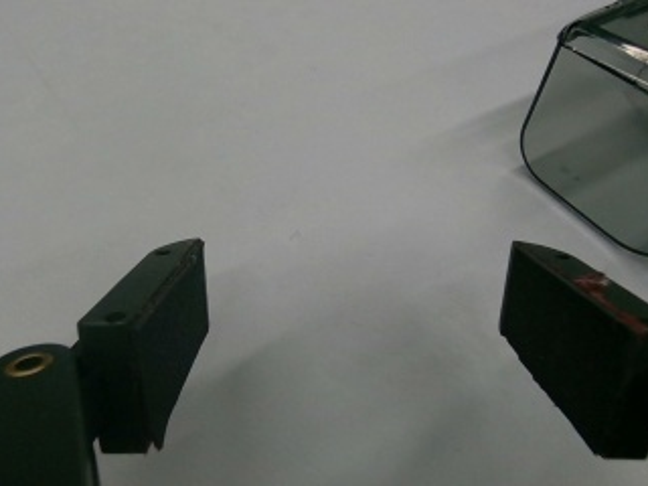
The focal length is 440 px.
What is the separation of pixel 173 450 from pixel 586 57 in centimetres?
20.1

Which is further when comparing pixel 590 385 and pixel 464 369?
pixel 464 369

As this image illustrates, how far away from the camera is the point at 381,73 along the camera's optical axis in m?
0.26

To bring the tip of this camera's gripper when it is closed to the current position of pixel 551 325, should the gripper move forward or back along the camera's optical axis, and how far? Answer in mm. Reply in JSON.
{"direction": "back", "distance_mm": 26}

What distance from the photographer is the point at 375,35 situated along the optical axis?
29.1 cm

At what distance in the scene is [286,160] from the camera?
0.21 meters

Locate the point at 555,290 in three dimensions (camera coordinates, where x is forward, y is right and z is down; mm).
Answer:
(87, 45, 9)

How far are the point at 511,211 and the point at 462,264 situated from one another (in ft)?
0.14

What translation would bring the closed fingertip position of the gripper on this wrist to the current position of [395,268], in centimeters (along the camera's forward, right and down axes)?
(6.7, 2.3, 0.3)

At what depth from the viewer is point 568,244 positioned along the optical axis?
196mm

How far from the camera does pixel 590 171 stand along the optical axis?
190mm

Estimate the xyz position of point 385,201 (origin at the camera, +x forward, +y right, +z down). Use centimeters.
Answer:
(20.3, 2.8, -1.9)

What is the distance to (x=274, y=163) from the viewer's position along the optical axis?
212 mm

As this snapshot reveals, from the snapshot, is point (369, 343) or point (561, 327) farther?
point (369, 343)

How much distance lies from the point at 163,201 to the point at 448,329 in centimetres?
13.0

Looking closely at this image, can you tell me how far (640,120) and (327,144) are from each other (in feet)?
0.43

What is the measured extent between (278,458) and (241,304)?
0.06 meters

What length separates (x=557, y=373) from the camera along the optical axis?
86mm

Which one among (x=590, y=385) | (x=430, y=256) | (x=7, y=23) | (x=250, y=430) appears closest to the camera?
(x=590, y=385)

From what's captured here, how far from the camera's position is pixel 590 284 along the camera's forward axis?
8.3 cm

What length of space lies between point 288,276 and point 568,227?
0.423 ft

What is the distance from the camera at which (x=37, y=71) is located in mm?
236

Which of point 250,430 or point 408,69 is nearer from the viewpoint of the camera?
point 250,430

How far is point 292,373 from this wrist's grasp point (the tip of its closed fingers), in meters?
0.05

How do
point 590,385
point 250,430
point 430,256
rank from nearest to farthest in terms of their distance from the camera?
point 590,385
point 250,430
point 430,256

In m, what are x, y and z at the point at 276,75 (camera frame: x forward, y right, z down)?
(0.255, -0.028, -0.097)

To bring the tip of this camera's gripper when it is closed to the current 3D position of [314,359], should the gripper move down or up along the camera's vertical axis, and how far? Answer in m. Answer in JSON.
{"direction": "down", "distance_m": 0.033}
